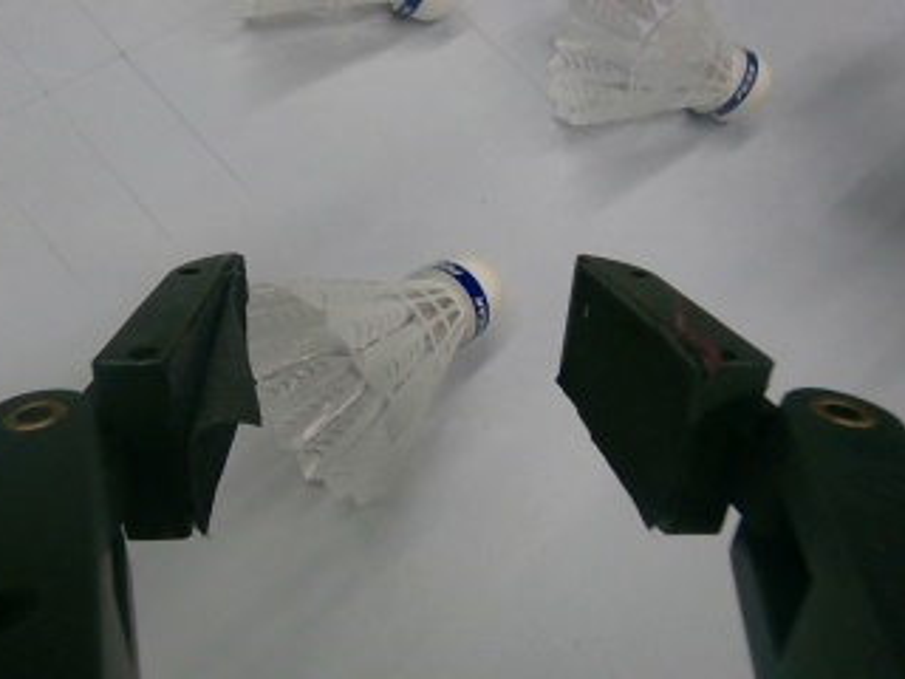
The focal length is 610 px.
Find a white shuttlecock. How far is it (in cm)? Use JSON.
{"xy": [649, 60], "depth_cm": 21.6}
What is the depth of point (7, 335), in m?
0.178
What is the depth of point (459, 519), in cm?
18.0
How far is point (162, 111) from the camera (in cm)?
21.3
